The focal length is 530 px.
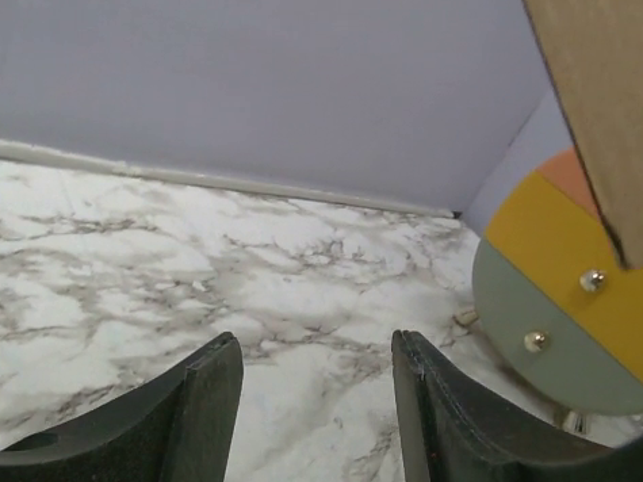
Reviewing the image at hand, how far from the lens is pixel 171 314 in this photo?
1.248 feet

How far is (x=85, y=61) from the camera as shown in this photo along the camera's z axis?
0.458 metres

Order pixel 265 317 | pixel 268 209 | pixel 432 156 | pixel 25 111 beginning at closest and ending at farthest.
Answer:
pixel 265 317 → pixel 25 111 → pixel 268 209 → pixel 432 156

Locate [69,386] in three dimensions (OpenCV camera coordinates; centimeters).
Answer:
(-14.2, 8.2, 29.9)

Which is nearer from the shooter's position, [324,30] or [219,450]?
[219,450]

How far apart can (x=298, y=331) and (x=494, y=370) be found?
222 mm

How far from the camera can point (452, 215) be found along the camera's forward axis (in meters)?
0.863

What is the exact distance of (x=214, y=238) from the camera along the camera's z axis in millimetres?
482

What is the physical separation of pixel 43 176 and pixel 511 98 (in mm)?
609

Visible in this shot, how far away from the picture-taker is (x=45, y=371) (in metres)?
0.299

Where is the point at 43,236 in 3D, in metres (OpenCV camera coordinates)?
(-0.198, -0.003, 0.386)

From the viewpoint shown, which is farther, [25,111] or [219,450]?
[25,111]

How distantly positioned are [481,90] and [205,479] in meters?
0.704

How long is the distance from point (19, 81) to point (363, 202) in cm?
41.3

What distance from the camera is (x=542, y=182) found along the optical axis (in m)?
0.487

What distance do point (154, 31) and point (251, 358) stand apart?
0.958 feet

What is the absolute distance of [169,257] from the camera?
0.431 m

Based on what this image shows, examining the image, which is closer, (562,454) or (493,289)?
(562,454)

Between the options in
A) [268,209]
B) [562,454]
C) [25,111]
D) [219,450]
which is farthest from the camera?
[268,209]

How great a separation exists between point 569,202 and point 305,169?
310 mm

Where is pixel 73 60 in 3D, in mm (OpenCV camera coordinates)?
(-204, -148, 452)

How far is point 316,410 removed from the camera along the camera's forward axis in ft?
1.213

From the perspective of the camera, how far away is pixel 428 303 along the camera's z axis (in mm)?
570
